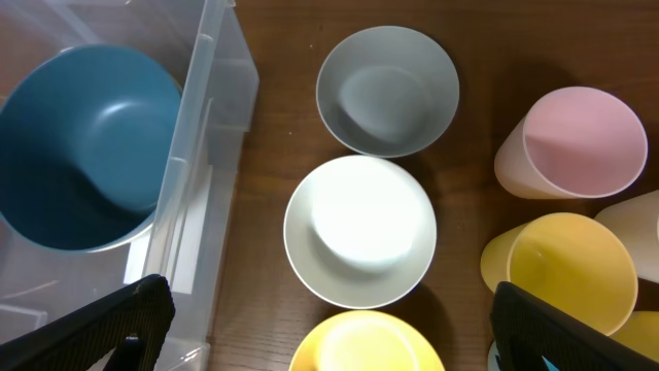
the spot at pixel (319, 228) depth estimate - 30.7 cm
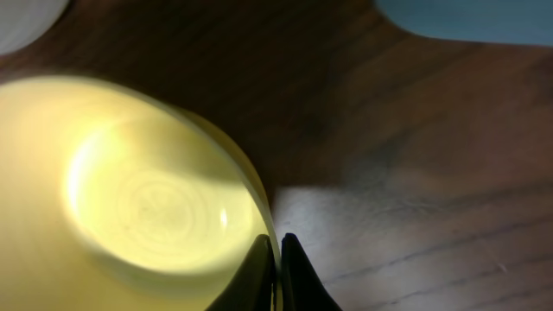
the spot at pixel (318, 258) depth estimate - 12.8 cm
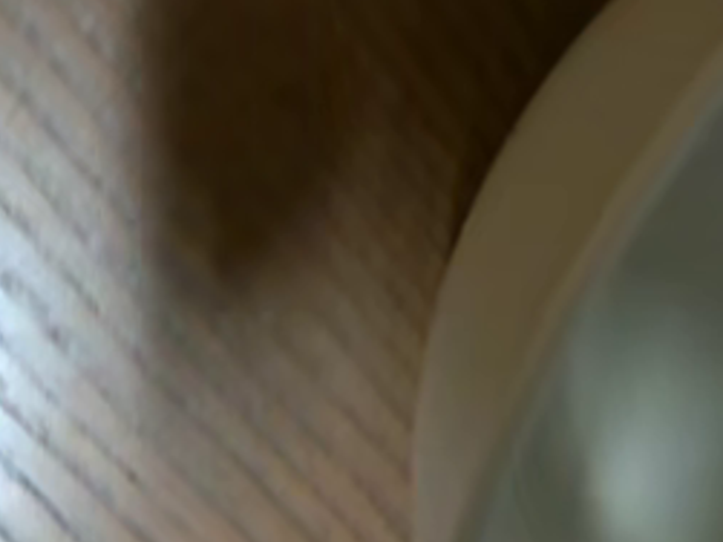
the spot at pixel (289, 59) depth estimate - 11.9 cm
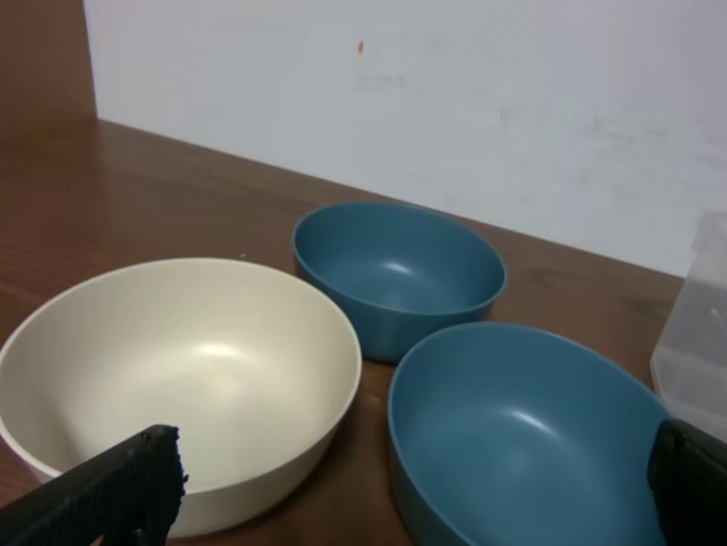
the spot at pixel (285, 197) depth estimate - 57.8 cm
